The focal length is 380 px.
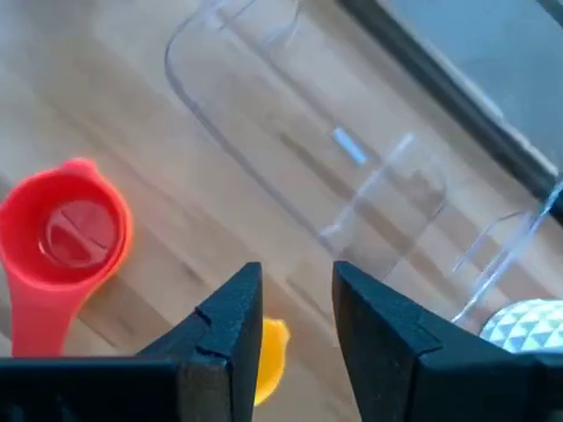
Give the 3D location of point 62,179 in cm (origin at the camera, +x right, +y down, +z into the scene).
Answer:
(-14.6, -2.1, 24.7)

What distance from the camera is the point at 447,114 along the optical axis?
0.381 metres

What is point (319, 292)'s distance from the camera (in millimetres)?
337

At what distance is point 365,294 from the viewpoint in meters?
0.083

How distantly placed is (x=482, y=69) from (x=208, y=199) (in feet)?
4.652

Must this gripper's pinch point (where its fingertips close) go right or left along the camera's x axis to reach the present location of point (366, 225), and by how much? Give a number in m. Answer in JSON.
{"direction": "right", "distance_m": 0.072}

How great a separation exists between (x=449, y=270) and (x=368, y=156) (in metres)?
0.133

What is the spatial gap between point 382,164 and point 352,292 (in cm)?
29.3

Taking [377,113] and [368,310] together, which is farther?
[377,113]

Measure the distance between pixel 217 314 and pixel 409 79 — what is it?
365 millimetres

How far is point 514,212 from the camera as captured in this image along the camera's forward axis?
0.388 m

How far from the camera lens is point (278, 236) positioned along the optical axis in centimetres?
33.4

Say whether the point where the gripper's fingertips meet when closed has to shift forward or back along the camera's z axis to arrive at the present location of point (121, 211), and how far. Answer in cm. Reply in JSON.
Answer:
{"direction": "forward", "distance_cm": 14.4}

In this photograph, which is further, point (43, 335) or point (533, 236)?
point (533, 236)

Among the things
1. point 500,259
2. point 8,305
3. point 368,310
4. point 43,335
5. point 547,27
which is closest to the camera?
point 368,310

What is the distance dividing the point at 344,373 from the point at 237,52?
0.987 feet

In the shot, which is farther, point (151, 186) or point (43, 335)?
point (151, 186)

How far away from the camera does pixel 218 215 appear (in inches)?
12.77

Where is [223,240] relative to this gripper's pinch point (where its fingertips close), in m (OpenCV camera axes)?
(-0.055, 0.006, 0.214)

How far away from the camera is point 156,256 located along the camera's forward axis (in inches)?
12.21

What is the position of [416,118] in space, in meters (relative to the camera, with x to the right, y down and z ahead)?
(0.130, -0.089, 0.373)

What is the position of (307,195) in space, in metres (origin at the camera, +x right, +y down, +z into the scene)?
(0.023, -0.014, 0.343)

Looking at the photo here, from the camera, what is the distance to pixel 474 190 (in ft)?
1.247

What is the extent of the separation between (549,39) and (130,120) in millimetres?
1725

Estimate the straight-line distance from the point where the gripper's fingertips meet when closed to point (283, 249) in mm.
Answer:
225

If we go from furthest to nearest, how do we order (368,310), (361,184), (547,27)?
(547,27) > (361,184) > (368,310)

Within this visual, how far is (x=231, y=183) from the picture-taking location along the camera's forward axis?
1.081 ft
